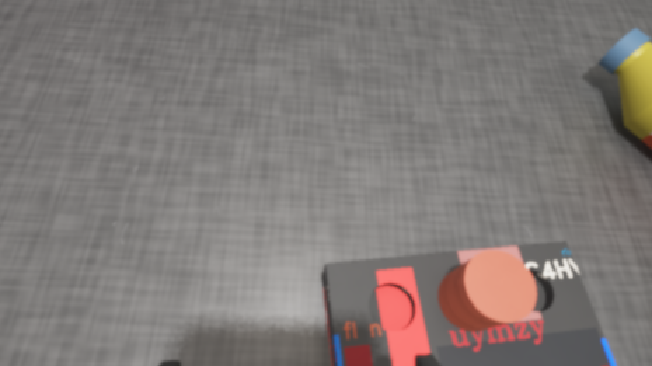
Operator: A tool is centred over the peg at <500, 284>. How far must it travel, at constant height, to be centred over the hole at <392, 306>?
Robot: 42 mm
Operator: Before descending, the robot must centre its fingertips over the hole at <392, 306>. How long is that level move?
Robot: 59 mm
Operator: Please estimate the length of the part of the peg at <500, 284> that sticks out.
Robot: 34 mm
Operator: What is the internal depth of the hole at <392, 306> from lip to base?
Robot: 8 mm
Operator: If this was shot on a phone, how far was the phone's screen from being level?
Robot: 29 degrees
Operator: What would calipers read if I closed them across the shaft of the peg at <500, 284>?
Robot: 33 mm
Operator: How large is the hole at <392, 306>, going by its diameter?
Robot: 25 mm
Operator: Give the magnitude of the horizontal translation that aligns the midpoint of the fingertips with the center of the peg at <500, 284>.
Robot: 97 mm
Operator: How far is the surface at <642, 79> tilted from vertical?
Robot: 13 degrees
